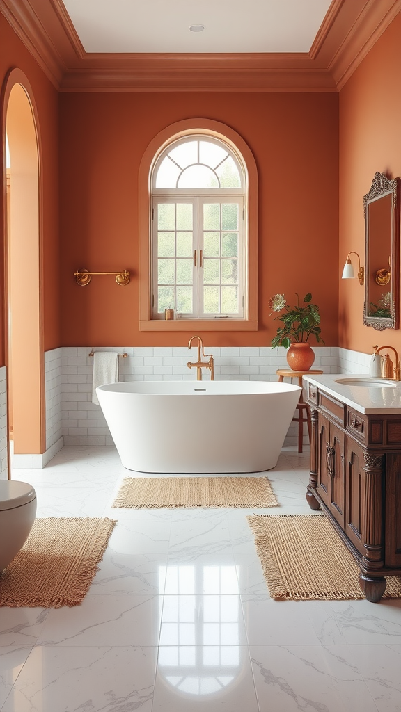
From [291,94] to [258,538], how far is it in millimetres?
4073

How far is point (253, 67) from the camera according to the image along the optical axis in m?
5.53

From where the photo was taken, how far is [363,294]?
509 centimetres

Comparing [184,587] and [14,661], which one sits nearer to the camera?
[14,661]

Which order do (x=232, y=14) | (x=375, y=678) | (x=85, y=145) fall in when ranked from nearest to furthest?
(x=375, y=678)
(x=232, y=14)
(x=85, y=145)

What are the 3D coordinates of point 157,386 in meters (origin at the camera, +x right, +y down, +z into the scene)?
(-0.38, 0.27, 5.69)

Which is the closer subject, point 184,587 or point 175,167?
point 184,587

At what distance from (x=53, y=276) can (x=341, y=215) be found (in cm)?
261

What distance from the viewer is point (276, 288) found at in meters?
5.89

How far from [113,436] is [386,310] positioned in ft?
7.31

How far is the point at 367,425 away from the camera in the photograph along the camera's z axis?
2.66 m

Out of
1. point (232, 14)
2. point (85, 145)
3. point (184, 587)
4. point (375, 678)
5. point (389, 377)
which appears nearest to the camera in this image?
point (375, 678)

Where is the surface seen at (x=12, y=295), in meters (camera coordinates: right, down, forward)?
(-1.47, -0.47, 5.06)

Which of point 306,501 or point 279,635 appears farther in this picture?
point 306,501

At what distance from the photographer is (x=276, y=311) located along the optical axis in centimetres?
582

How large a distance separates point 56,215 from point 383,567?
422cm

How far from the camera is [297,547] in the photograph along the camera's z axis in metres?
3.36

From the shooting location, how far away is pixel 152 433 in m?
4.77

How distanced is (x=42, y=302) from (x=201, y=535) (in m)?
2.49

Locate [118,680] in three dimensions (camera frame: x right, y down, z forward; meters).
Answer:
(-0.27, 1.08, 2.16)

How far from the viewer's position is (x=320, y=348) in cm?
592

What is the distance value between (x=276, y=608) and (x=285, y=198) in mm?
4033

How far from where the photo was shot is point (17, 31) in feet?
14.5
